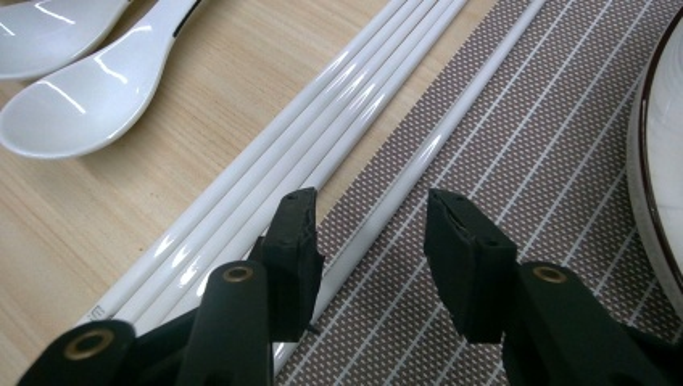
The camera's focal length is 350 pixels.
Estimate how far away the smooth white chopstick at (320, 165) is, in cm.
13.1
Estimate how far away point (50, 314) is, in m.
0.126
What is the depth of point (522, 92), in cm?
13.7
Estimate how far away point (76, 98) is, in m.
0.135
